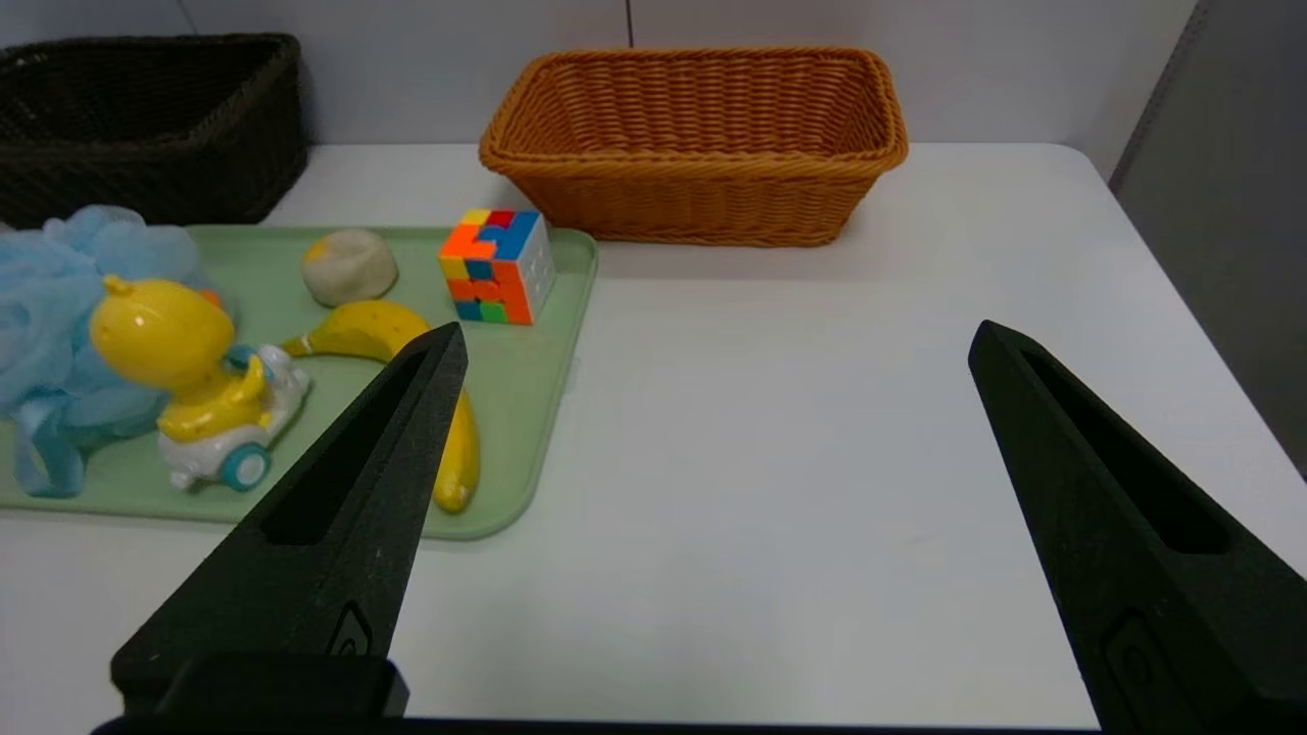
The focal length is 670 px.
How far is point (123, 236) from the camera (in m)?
0.368
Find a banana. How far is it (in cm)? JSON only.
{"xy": [370, 328], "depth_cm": 41.4}
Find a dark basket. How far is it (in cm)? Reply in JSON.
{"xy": [197, 136], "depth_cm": 48.4}
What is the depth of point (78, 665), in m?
0.311
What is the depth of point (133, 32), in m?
0.609
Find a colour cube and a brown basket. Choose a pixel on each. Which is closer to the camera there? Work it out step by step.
Colour cube: pixel (496, 258), depth ≈ 41.6 cm
Brown basket: pixel (628, 115), depth ≈ 58.8 cm
Comparison: 41.6 < 58.8
Answer: colour cube
